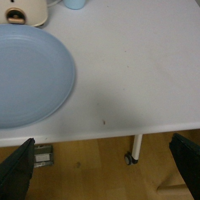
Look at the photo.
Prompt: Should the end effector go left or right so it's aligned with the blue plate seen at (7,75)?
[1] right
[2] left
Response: 2

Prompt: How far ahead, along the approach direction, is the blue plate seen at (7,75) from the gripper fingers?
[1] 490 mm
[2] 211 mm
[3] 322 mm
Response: 2

